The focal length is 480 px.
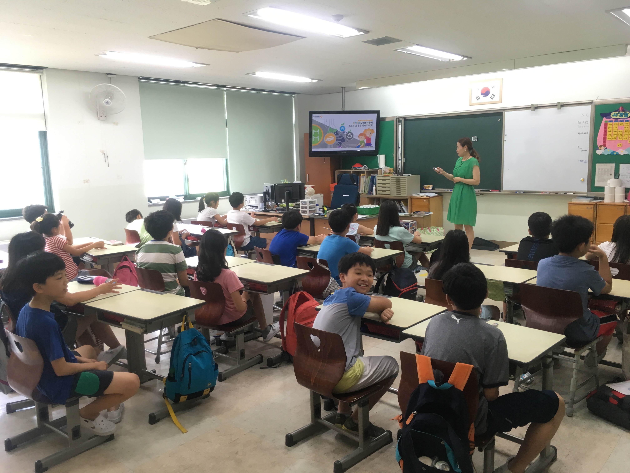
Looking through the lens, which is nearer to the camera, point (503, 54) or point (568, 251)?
point (568, 251)

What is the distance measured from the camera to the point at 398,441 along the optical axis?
5.83 feet

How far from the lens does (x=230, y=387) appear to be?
3301 mm

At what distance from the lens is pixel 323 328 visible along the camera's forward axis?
233 cm

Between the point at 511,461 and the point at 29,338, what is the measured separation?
227cm

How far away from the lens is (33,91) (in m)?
6.37

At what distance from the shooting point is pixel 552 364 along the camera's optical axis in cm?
225

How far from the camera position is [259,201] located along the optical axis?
7582 mm

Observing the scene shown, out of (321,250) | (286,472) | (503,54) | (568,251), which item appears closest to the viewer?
(286,472)

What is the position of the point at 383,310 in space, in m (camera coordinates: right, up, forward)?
(0.34, -0.37, 2.43)

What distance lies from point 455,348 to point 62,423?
2305mm

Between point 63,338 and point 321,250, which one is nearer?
point 63,338

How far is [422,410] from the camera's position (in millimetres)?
1715

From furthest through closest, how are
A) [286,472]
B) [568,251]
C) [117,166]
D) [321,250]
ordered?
[117,166], [321,250], [568,251], [286,472]

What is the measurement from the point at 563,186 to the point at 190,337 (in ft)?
20.3

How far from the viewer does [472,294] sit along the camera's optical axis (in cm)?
187

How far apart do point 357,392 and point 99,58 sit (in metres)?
5.26

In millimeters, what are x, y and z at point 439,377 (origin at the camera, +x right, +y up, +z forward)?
(461, -525, 1794)

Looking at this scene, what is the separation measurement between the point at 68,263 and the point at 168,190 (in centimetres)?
408

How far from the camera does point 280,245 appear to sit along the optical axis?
4418mm

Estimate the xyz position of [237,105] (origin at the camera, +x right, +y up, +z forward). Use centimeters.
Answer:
(-140, 236, 873)

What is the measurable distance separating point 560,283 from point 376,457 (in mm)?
1437

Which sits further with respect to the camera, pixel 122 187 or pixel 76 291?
pixel 122 187
